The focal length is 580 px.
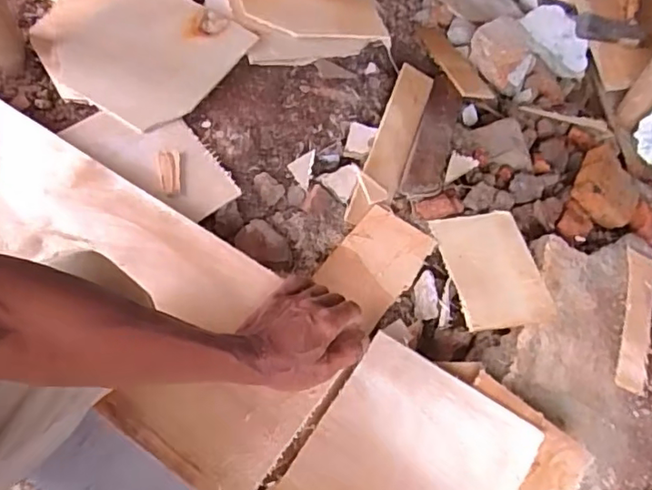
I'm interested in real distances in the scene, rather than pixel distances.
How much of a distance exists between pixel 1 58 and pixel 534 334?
2.645ft

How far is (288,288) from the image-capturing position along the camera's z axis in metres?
0.59

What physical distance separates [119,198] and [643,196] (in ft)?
2.39

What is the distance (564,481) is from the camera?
57.2cm

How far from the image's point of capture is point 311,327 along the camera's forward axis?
54.4 cm

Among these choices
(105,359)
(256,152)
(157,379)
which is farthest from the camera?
(256,152)

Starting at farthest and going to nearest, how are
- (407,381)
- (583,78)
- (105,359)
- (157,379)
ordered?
(583,78), (407,381), (157,379), (105,359)

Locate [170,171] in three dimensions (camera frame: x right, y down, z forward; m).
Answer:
(-0.200, -0.094, 0.735)

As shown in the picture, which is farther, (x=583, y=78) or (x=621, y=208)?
(x=583, y=78)

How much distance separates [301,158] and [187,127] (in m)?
0.16

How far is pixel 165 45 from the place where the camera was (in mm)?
779

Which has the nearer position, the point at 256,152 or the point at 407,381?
the point at 407,381

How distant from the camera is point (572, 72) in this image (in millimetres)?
1030

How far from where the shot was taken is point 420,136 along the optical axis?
82.3 cm

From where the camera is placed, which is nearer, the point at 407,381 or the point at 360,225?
the point at 407,381

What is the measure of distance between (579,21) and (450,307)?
24.75 inches

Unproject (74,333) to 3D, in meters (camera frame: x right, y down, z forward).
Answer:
(-0.166, 0.058, 0.377)

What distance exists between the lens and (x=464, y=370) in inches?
24.58

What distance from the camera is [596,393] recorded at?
67.5cm

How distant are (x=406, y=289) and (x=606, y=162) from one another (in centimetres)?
37.2

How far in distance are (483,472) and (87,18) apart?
2.601 ft

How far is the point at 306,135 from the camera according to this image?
2.696 ft

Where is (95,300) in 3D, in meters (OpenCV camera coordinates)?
(-0.159, 0.038, 0.395)
